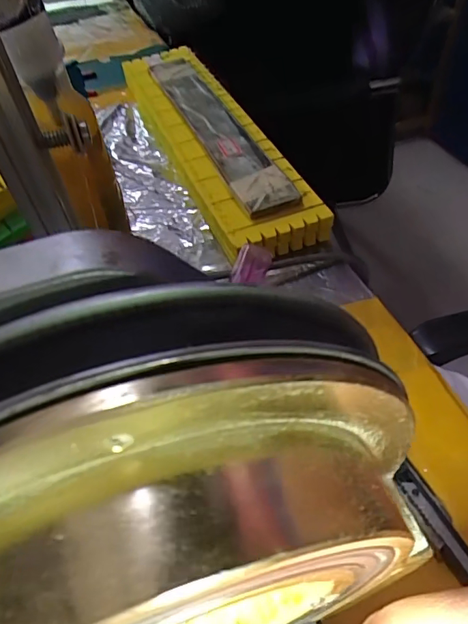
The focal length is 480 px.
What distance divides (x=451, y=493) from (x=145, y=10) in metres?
0.772

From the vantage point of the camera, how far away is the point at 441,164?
138.0 cm

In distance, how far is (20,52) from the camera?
0.278 metres

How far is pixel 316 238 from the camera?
0.375 metres

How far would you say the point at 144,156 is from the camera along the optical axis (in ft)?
1.592

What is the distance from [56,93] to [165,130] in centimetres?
16.8

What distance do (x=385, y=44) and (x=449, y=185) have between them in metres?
0.564

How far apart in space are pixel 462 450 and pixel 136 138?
0.420m

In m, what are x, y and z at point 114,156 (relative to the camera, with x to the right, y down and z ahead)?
(-0.120, -0.157, 0.487)

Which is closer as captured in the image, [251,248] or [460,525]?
[460,525]

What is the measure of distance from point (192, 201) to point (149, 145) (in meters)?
0.108

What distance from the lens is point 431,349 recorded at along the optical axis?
17.78 inches

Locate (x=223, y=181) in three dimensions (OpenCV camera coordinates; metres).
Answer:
(-0.009, -0.108, 0.400)

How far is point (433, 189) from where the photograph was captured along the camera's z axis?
4.460 feet

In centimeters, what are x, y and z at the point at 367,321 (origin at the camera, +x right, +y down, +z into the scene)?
(9.0, 0.6, 32.5)

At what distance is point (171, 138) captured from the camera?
0.454 metres

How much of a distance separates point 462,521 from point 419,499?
22 mm

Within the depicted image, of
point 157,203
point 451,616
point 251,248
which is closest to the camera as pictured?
point 451,616

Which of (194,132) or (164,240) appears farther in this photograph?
(194,132)

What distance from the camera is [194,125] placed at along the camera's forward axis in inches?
17.95

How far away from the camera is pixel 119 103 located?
0.560m

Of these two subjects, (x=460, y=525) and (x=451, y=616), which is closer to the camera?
(x=451, y=616)

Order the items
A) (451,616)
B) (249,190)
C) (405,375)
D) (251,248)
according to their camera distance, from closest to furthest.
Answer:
1. (451,616)
2. (405,375)
3. (251,248)
4. (249,190)
